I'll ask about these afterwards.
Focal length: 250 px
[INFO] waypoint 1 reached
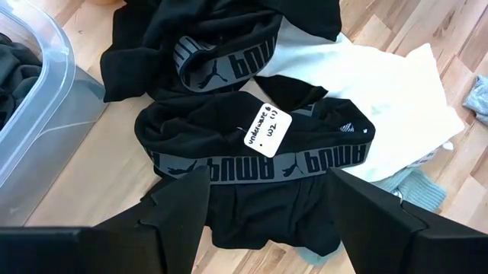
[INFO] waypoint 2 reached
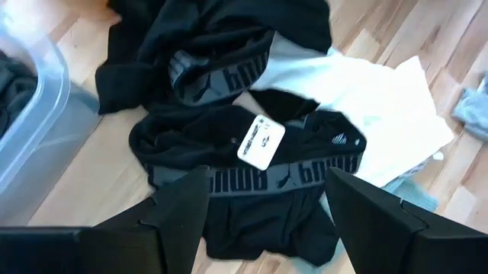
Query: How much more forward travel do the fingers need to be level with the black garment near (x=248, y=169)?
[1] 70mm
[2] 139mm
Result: [2] 139mm
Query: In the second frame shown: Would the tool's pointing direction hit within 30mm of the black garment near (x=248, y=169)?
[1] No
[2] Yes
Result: [1] No
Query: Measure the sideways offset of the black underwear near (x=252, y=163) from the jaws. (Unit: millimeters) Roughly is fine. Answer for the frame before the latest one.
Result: 4mm to the left
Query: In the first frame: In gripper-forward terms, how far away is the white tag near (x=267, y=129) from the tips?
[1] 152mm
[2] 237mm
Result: [1] 152mm
